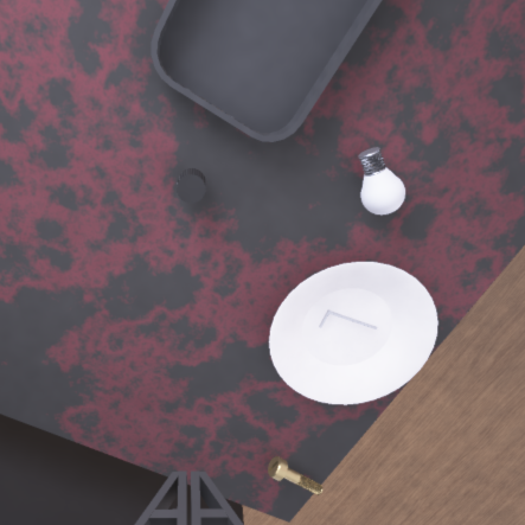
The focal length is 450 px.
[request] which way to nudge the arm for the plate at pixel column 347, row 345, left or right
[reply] Right, no doubt.
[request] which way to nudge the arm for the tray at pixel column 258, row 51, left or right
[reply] Right, no doubt.
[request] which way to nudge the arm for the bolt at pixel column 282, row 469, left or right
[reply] Right, no doubt.
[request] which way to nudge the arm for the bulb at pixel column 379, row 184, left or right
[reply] Right, no doubt.
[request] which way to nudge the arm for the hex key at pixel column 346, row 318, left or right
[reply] Right, no doubt.
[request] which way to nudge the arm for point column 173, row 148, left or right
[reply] Left, no doubt.
